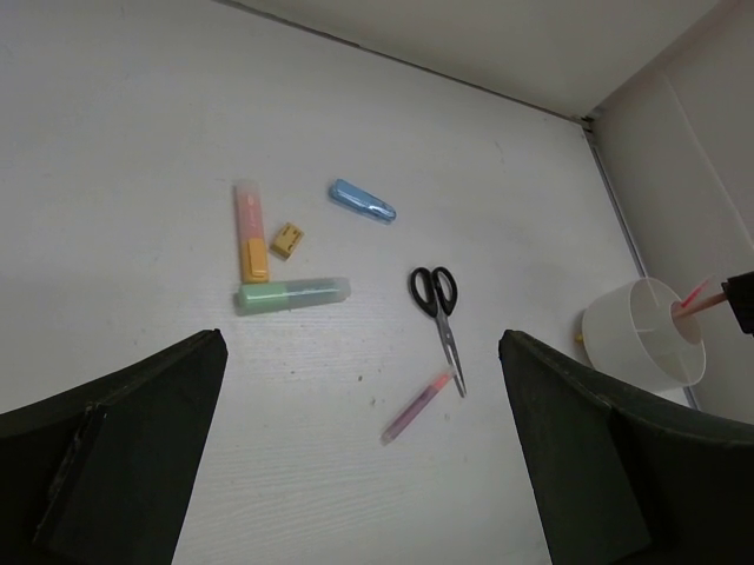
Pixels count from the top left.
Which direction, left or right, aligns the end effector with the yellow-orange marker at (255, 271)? Left
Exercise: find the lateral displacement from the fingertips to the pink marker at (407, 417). Right 3.3cm
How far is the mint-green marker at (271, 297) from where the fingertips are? 30.3cm
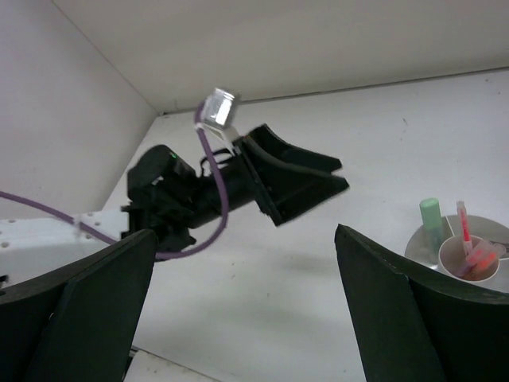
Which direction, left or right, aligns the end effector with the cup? Right
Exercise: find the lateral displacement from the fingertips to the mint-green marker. Right 23.4cm
